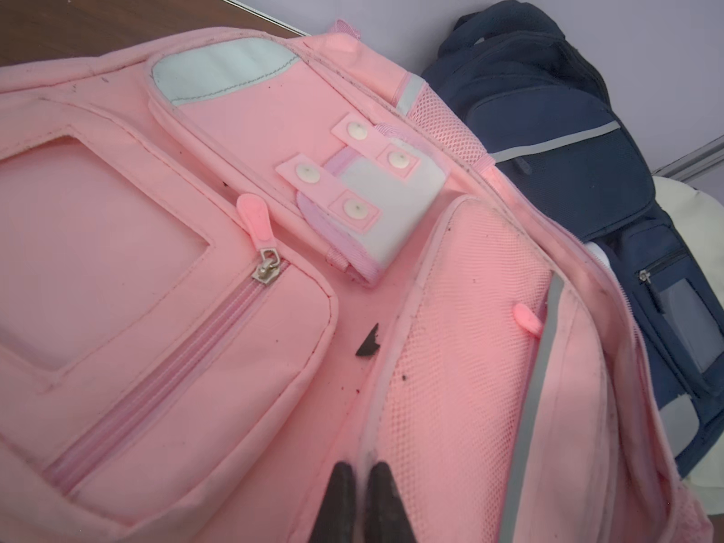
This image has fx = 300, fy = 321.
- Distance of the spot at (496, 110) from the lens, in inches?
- 11.4 in
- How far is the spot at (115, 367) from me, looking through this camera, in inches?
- 4.6 in
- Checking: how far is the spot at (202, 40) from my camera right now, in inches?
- 8.4 in
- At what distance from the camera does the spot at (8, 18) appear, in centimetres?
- 19.6 cm
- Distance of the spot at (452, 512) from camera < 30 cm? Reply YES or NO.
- YES
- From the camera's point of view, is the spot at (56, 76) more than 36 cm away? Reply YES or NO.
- NO
